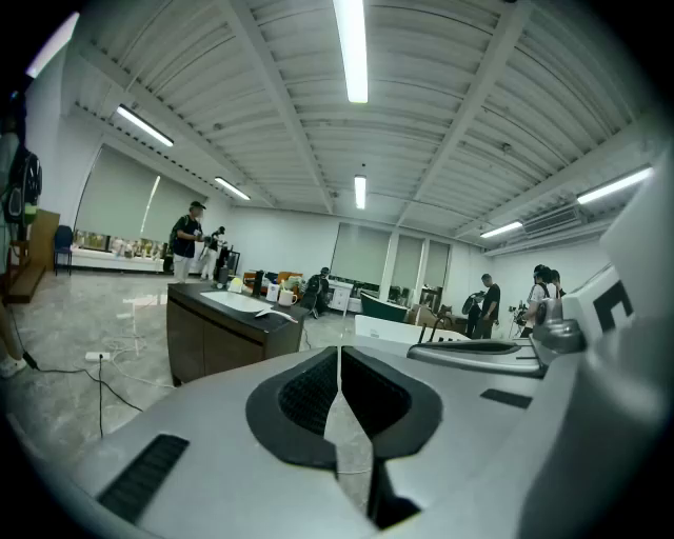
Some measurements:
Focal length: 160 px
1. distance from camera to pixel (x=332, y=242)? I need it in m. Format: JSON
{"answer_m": 4.48}
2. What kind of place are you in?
I'm in a large indoor room with white walls, a ribbed white ceiling and strip lights.
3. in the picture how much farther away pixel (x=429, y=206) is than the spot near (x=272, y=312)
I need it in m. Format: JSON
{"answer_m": 2.45}
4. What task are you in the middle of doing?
No task is clear, as my gripper isn't holding anything and people are just standing or sitting around the room.
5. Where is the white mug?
The white mug is on top of the dark brown cabinet, near its far edge.
